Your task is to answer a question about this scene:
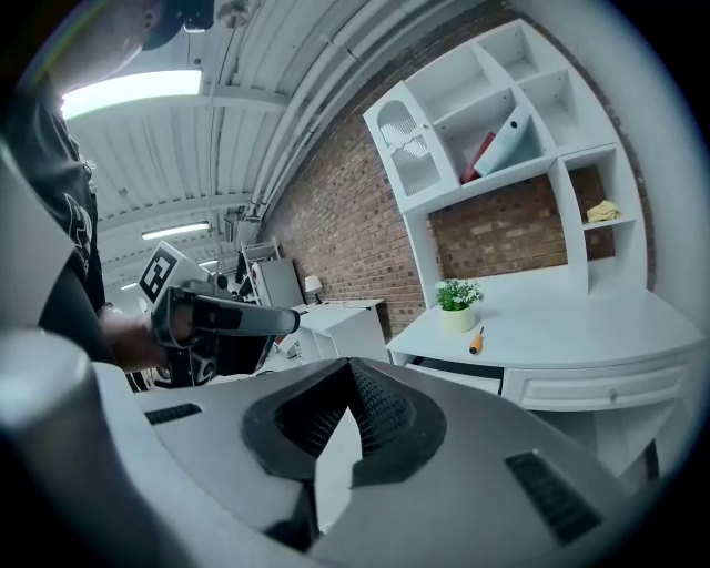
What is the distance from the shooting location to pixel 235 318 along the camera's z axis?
0.441 feet

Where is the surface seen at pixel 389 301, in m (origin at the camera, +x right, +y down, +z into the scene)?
(0.337, 0.205, 1.390)

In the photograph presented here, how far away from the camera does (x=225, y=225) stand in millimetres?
3018

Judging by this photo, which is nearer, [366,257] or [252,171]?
[366,257]

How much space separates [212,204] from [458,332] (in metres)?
3.50

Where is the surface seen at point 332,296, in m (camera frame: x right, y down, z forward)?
(-0.222, 0.243, 2.043)

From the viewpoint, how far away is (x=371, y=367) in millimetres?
95

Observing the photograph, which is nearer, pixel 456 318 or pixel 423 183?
pixel 456 318

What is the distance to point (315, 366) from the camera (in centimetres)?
9.7

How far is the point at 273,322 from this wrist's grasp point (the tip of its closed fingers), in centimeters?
7.9

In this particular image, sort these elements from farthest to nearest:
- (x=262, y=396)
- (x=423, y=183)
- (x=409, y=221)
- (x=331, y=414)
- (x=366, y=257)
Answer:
(x=366, y=257) → (x=409, y=221) → (x=423, y=183) → (x=331, y=414) → (x=262, y=396)

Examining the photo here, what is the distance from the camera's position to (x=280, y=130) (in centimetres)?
123.0

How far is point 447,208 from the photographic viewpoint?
0.88 metres

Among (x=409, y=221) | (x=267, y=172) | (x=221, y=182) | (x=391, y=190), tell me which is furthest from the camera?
(x=221, y=182)

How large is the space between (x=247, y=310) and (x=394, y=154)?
91.8cm

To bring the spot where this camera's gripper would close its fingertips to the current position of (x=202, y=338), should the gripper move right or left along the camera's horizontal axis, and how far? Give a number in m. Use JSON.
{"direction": "left", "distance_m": 0.152}

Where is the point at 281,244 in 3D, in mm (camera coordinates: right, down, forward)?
(-1256, -592, 2893)

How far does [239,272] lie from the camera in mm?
3211

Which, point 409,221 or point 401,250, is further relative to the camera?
point 401,250

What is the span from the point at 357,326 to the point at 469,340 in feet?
2.81

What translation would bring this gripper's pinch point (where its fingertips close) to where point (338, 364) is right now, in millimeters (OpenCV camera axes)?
(0, 5, -4)

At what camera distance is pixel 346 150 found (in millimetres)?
1305

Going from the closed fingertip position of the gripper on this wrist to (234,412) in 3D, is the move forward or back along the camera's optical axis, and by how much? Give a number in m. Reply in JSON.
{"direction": "back", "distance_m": 0.066}

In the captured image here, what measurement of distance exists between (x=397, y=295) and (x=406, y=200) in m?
0.79

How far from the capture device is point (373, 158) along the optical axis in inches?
45.06

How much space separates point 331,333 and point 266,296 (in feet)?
5.35

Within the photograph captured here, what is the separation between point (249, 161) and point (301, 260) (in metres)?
1.66
